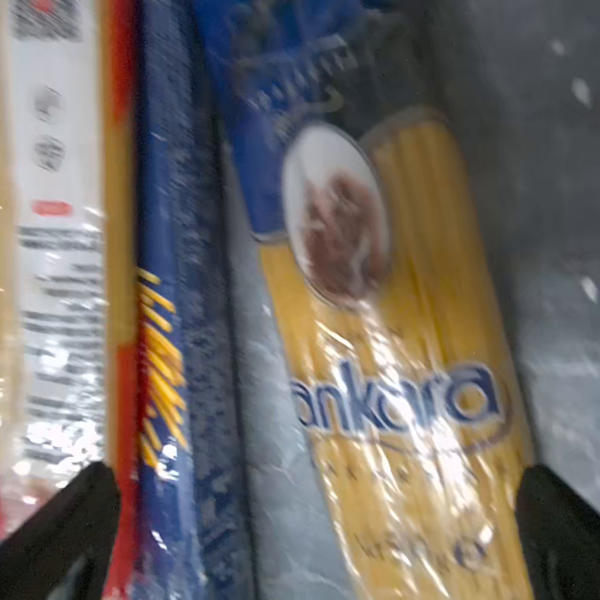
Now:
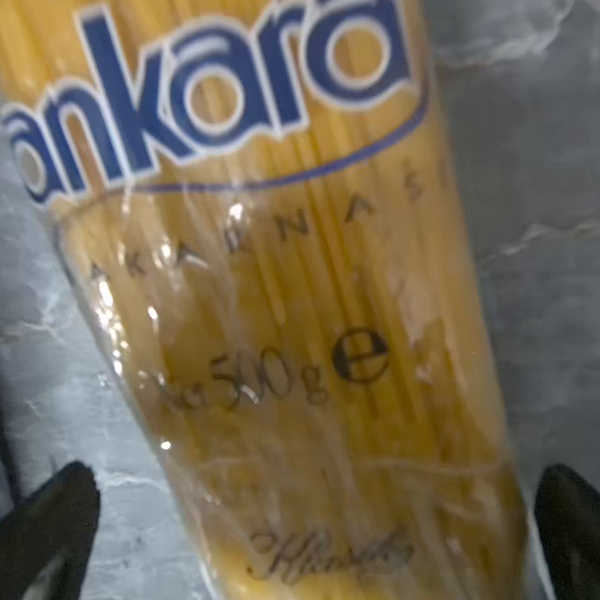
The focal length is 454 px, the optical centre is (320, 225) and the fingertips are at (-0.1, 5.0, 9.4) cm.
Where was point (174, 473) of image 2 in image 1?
[359, 591]
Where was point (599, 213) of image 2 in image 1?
out of view
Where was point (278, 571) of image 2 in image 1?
out of view
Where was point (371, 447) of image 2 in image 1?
out of view
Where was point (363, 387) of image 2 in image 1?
[471, 572]
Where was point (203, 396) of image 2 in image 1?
[380, 551]
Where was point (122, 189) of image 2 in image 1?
[348, 436]
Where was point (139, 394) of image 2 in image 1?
[346, 541]
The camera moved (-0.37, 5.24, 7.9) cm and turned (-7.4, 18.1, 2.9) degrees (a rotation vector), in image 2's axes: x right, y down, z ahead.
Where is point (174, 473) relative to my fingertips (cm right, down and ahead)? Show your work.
In image 1: (359, 591)
Lens distortion: small
With the camera's turn undone = (359, 591) rotated by (7.4, -18.1, -2.9) degrees = (232, 509)
Parallax in x = 232 - 174 = 58 px
Pixels from centre = 232 - 320 = -88 px
Depth = (focal length * move right - pixels from centre * move ahead) / parallax = (454 * (-0.37) - (-88) * 7.9) / 58 = (-167.98 - (-695.2)) / 58 = 527.22 / 58 = 9.1 cm
Right of the camera ≈ -2.9 cm
Down from the camera ≈ 4.7 cm
Offset = (right, down, depth) - fingertips = (-2.9, 4.7, 9.1) - (-0.1, 5.0, 9.4) = (-2.8, -0.3, -0.3) cm
Would closing now pinch that exact spot? maybe
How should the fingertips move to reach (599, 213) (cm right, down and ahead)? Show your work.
In image 1: out of view, so can't triangulate
Estimated depth ≈ 9.5 cm
Right of the camera = (x - centre x) * depth / focal length = (599 - 320) * 9.5 / 454 = 5.8 cm
Down from the camera = (y - centre y) * depth / focal length = (213 - 225) * 9.5 / 454 = -0.3 cm
Offset = (right, down, depth) - fingertips = (5.8, -0.3, 9.5) - (-0.1, 5.0, 9.4) = (5.9, -5.3, 0.1) cm
Would closing now pinch that exact spot? no
